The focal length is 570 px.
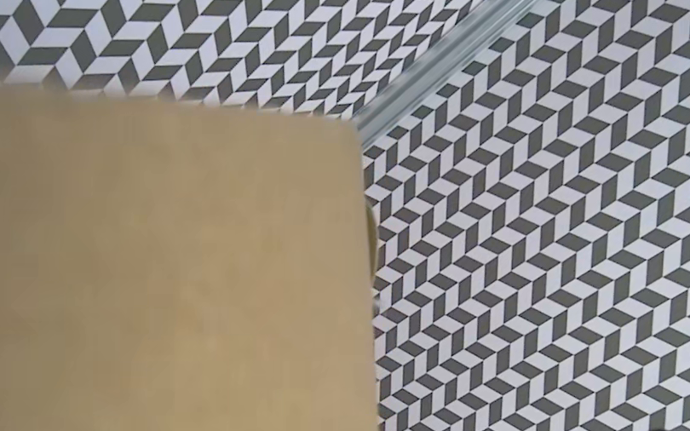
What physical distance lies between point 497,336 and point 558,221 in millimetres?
147

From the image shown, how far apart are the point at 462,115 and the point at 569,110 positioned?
12.3 cm

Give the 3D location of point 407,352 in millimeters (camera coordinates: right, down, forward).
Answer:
(85, 173, 745)

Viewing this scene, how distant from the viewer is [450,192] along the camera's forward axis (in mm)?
758

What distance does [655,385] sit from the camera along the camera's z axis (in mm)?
647

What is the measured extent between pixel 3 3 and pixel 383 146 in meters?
0.463

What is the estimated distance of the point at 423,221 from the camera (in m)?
0.764

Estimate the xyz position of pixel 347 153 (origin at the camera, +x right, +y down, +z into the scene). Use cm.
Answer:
(0.1, -0.7, 7.9)

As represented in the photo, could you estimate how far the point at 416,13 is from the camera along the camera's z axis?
704mm

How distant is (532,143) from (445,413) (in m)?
0.330

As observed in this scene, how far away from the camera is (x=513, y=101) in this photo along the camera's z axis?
748 mm

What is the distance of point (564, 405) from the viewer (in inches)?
26.51

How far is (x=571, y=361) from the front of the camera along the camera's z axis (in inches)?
26.73

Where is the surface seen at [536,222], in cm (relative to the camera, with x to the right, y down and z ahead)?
(23.3, 1.4, 71.7)

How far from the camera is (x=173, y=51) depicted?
56.1 cm

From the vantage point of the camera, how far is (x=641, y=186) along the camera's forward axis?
0.686 metres

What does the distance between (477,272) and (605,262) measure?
0.476 feet
